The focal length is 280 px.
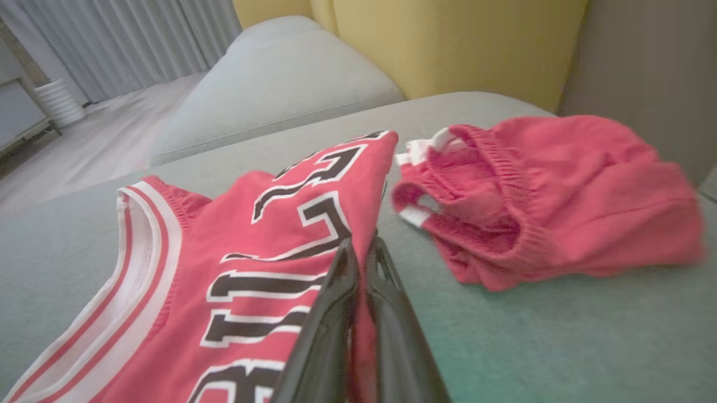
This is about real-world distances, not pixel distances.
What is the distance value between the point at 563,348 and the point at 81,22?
4.264 metres

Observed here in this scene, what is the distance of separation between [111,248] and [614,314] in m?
0.360

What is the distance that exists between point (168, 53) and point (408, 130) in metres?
3.739

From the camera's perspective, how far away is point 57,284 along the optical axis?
0.211 m

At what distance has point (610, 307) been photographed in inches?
5.73

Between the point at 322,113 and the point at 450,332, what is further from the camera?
the point at 322,113

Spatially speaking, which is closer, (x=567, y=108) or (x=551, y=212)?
(x=551, y=212)

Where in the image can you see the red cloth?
[252, 268]

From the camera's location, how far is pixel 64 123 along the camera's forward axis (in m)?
2.366

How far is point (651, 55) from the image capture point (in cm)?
40.8

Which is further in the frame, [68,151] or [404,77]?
[68,151]

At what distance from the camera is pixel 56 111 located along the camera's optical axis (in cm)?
230.4

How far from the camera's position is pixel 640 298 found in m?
0.146

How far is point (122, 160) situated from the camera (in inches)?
58.19

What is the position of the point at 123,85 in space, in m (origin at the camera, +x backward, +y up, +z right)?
(-2.964, 1.545, -2.616)

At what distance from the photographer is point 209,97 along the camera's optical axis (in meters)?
0.654

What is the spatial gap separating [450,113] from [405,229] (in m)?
0.216

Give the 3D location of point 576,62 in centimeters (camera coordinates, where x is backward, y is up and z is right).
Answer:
(-52.8, 31.9, 43.0)
